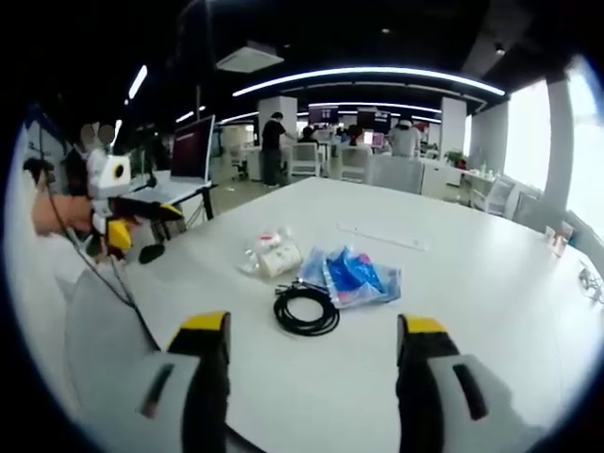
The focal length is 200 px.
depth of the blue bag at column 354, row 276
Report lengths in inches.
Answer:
~14.3in
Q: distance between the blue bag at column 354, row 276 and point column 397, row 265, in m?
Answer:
~0.158m
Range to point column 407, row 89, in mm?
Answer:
~3849mm
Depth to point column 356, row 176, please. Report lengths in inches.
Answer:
~102.0in
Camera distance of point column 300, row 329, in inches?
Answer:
~11.7in
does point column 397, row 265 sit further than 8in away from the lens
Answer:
yes
